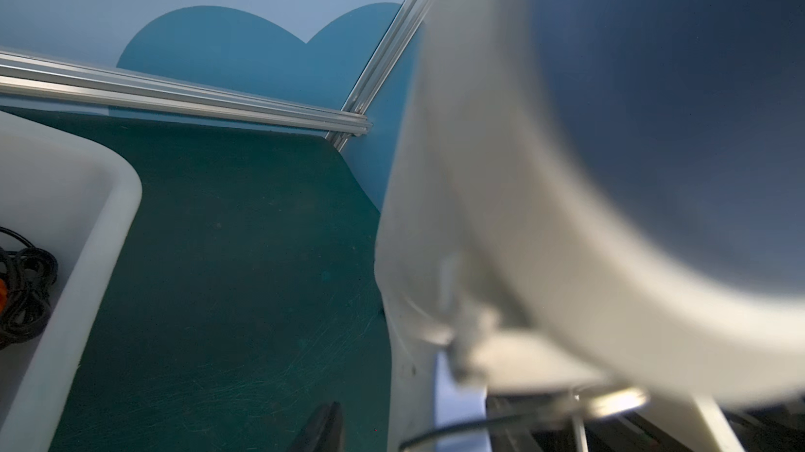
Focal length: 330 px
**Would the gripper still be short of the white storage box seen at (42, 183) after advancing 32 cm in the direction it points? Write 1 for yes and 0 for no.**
0

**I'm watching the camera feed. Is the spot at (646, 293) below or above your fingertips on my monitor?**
above

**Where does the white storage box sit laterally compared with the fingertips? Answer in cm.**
left: 29.1 cm

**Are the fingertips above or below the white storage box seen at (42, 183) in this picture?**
below

